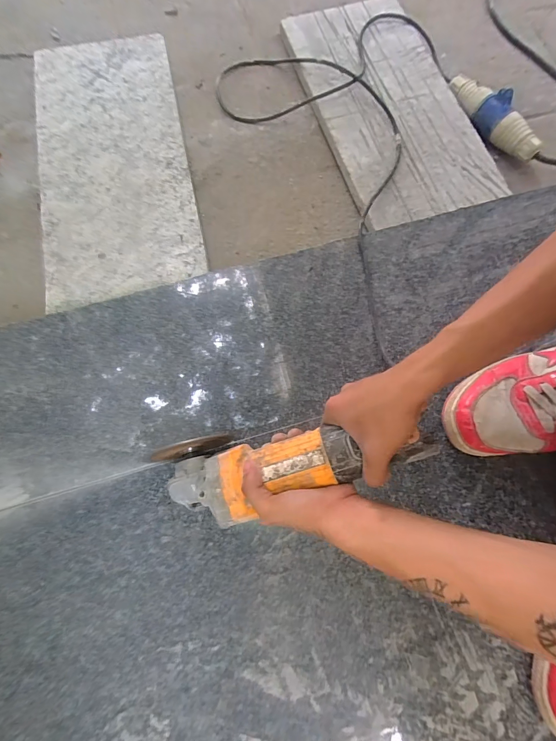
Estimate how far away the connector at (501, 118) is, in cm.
58.0
